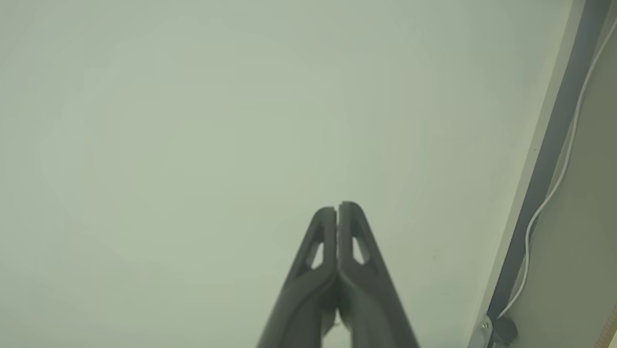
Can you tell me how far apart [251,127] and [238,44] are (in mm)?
136

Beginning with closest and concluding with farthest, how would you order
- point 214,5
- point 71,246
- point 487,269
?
point 214,5
point 71,246
point 487,269

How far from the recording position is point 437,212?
30.79 inches

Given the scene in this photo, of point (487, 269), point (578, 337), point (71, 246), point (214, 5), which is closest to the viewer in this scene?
point (214, 5)

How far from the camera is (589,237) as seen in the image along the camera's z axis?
2.107 ft

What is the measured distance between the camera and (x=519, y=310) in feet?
2.830

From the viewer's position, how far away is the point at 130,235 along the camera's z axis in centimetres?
76.8

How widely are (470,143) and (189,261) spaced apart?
60.3 cm

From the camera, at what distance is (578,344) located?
669 millimetres

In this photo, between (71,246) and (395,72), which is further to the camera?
(71,246)

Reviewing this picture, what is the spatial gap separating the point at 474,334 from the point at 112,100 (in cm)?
95.0

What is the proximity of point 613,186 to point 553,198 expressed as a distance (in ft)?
0.499

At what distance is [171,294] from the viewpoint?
0.848 m

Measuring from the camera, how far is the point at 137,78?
625 millimetres

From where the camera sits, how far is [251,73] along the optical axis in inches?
24.77

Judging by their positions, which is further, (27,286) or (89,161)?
(27,286)

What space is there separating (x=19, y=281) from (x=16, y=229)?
0.135 meters

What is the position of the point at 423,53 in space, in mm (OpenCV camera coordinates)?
(187, -197, 625)

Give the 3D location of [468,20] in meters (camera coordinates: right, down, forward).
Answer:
(0.254, -0.244, 0.604)

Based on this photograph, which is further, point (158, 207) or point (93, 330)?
point (93, 330)

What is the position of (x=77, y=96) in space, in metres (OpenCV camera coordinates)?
(-0.363, -0.122, 0.634)

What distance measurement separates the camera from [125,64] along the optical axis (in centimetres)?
61.3

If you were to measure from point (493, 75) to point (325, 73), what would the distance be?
29.1cm
